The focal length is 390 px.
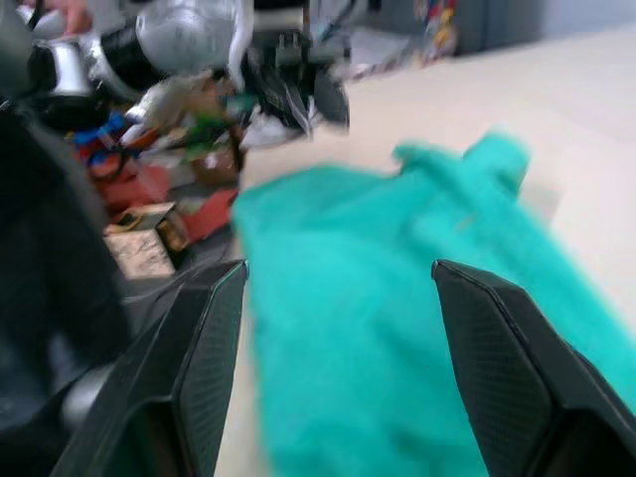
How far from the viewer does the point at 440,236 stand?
0.24 m

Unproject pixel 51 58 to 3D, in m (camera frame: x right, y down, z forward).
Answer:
(-0.218, -0.146, 0.314)

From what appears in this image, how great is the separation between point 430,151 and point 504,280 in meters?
0.23

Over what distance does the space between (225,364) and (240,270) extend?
24mm

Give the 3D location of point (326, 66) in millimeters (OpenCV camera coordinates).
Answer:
(6, -128, 291)

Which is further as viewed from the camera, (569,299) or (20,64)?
(20,64)

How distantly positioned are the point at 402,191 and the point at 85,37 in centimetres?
31.0

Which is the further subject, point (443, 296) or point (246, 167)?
point (246, 167)

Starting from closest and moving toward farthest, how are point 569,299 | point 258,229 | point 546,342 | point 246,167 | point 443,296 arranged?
point 546,342 → point 443,296 → point 569,299 → point 258,229 → point 246,167

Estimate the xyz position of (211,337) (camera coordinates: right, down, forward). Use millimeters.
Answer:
(-19, 18, 70)

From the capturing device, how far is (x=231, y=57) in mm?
310

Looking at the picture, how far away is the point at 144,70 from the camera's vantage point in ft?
1.11

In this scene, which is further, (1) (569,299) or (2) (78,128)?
(2) (78,128)

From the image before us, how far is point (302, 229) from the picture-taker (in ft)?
0.92

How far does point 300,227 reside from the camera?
28.3cm

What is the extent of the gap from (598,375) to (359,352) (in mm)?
135

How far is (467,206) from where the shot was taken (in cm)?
25.4

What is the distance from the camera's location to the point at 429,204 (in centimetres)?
26.8

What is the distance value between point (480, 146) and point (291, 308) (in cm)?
19.3

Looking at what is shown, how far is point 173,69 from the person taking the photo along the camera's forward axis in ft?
1.09

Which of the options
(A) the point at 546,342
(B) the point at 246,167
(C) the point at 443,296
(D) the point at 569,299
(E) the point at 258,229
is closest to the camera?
(A) the point at 546,342

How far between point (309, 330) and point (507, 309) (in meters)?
0.14

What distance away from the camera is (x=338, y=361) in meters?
0.19
